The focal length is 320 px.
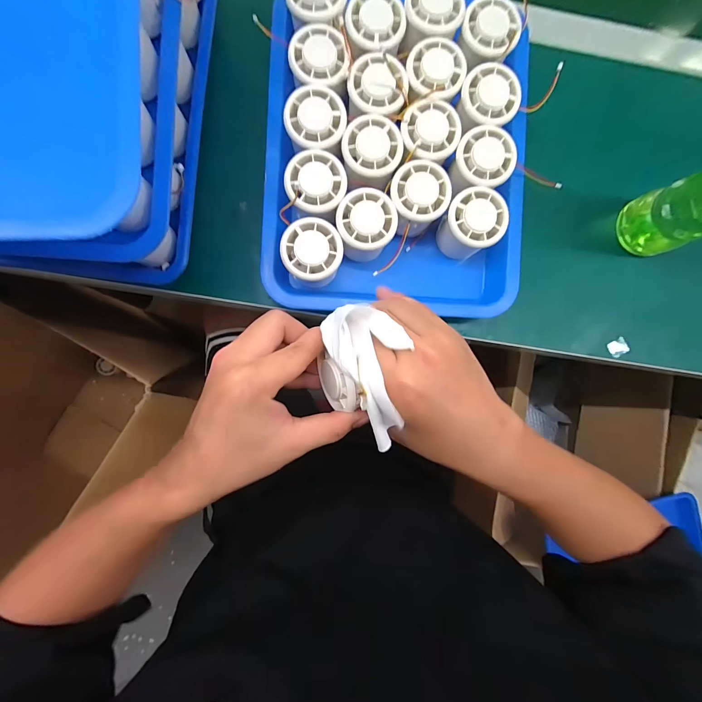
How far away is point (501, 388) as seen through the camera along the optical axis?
2.250 feet

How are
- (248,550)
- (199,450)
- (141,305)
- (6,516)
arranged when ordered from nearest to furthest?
(199,450) → (248,550) → (141,305) → (6,516)

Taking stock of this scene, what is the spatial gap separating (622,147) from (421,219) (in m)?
0.253

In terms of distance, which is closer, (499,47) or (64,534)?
(64,534)

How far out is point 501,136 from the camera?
1.000 feet

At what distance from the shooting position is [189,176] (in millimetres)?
322

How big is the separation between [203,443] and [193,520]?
418mm

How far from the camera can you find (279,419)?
0.209 m

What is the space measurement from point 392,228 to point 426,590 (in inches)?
14.09

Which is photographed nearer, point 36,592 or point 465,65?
point 36,592

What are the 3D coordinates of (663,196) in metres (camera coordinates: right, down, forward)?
(0.311, -0.154, 0.321)

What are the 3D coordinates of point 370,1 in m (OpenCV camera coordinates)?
(0.018, -0.327, 0.302)

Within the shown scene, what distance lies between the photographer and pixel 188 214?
0.324 metres

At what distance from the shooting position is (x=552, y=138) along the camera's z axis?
0.411m

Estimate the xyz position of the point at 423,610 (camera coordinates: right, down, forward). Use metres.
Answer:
(0.071, 0.254, 0.315)

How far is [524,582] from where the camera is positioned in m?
0.286

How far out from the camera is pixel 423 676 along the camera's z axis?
0.290 m

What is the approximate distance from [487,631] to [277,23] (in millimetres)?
609

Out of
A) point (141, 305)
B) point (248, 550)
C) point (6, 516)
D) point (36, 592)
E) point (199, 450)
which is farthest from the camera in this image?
point (6, 516)

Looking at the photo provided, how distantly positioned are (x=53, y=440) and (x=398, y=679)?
1174 mm

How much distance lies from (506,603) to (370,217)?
0.373m

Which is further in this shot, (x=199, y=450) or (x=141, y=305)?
(x=141, y=305)

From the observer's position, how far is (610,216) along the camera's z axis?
37.1 centimetres
